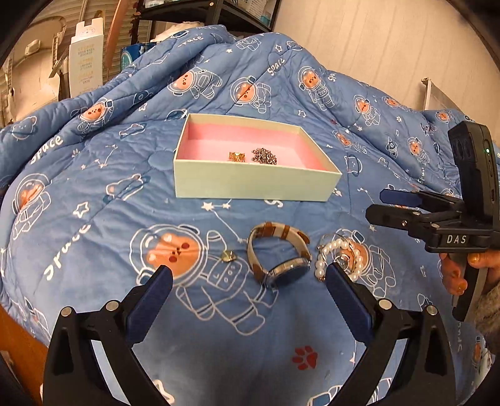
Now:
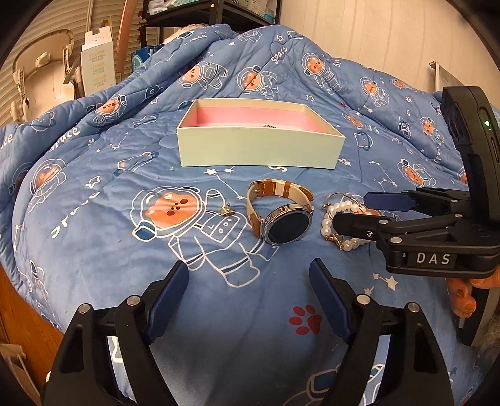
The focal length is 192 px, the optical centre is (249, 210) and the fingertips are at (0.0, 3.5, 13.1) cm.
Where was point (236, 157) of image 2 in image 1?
[232, 190]
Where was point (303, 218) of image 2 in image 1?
[303, 269]
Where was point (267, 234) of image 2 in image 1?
[270, 283]
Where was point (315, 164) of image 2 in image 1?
[309, 198]
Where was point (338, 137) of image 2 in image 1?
[335, 174]
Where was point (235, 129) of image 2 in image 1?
[234, 165]
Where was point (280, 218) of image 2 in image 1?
[284, 273]
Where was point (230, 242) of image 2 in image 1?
[235, 290]
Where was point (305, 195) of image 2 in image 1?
[302, 240]
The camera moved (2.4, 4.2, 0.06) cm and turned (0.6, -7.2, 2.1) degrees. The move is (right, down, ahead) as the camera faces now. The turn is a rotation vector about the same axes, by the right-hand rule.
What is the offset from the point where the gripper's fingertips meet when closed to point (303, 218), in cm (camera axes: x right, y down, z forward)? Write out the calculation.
Same point in image 1: (303, 269)
Lens distortion: too large to triangulate
Estimated depth: about 14.2 cm
Right of the camera = (x - centre x) * depth / focal length = (303 - 249) * 14.2 / 192 = 4.0 cm
Down from the camera = (y - centre y) * depth / focal length = (218 - 210) * 14.2 / 192 = 0.6 cm
From the fingertips = (right, down, depth) - fingertips = (4.0, 0.6, 14.2) - (0.0, 3.5, 13.1) = (4.0, -2.9, 1.1) cm
Is that point where the fingertips would close? no
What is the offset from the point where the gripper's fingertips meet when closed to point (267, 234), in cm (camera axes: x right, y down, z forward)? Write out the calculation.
Same point in image 1: (270, 283)
Lens distortion: too large to triangulate
Estimated depth: about 14.2 cm
Right of the camera = (x - centre x) * depth / focal length = (267 - 249) * 14.2 / 192 = 1.3 cm
Down from the camera = (y - centre y) * depth / focal length = (234 - 210) * 14.2 / 192 = 1.8 cm
From the fingertips = (right, down, depth) - fingertips = (1.3, 1.8, 14.2) - (0.0, 3.5, 13.1) = (1.3, -1.7, 1.1) cm
Is that point where the fingertips would close? no
